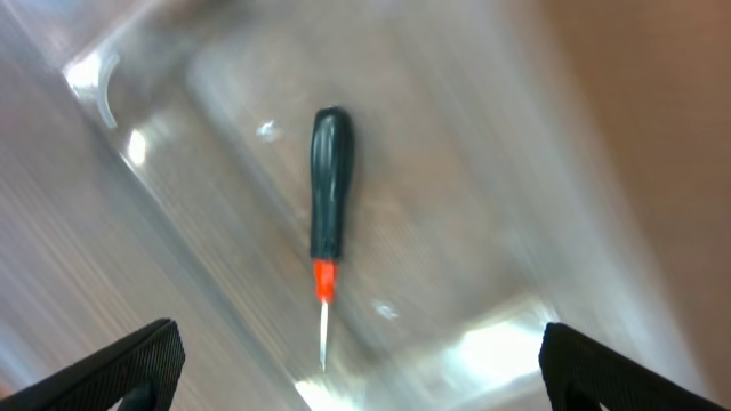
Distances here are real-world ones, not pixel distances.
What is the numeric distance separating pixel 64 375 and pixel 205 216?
5.94 inches

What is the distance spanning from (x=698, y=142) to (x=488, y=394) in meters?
0.179

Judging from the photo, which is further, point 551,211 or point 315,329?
point 315,329

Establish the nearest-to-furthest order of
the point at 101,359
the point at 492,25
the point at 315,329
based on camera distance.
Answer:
the point at 101,359 < the point at 492,25 < the point at 315,329

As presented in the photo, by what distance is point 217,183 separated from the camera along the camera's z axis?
0.203m

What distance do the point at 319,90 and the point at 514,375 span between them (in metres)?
0.199

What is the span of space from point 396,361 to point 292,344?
6.4 centimetres

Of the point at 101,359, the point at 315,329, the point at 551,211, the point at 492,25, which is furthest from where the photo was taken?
the point at 315,329

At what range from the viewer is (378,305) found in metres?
0.215

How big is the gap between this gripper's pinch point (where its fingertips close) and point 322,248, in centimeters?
10.9

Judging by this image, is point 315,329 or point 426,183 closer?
point 426,183

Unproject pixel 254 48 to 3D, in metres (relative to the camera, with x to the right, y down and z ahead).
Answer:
(-0.054, -0.078, 0.184)

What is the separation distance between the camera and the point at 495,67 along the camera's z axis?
179 mm

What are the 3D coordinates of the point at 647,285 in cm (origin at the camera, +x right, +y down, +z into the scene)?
(15.8, 4.5, 20.3)

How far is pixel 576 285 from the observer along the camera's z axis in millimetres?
205

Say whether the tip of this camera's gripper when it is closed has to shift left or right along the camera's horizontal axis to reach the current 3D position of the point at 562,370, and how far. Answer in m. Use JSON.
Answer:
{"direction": "right", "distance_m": 0.046}

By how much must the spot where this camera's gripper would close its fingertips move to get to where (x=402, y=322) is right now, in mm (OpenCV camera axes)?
(24, 35, 122)

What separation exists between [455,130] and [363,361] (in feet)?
0.479

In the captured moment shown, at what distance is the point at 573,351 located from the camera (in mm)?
80

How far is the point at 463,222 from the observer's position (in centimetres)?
19.9

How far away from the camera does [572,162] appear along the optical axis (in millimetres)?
188

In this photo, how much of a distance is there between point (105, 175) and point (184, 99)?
0.214ft

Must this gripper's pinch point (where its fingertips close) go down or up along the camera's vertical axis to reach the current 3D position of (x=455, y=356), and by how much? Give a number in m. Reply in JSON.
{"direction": "down", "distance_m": 0.057}

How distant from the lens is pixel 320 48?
0.597 ft

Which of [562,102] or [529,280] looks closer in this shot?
[562,102]

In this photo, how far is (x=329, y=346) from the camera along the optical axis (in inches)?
8.84

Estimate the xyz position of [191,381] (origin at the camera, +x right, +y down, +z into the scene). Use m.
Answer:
(-0.111, 0.115, 0.238)
